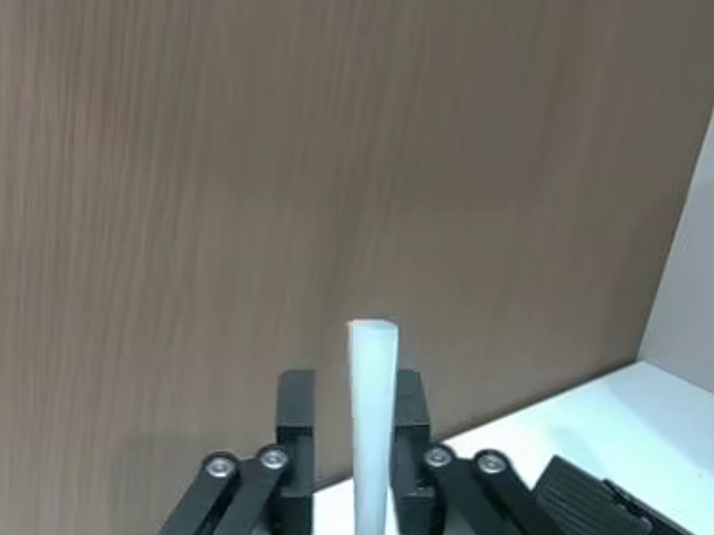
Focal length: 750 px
The distance of the surface at [631, 137] from the surface at [103, 460] is about 431 millimetres.
The real-world distance between the surface at [278, 95] and the surface at [80, 397] is approximately 152 millimetres.
The distance from the camera to the surface at [460, 315] is 482 millimetres.
The surface at [103, 460] lies at roughly 332 millimetres from the camera.
The camera is separated from the surface at [631, 137] by 561 millimetres.
A straight line from the surface at [644, 257] to the surface at [686, 323] would be 94 millimetres long.
Of the surface at [644, 257] and the surface at [80, 397], the lower depth value goes to the surface at [80, 397].
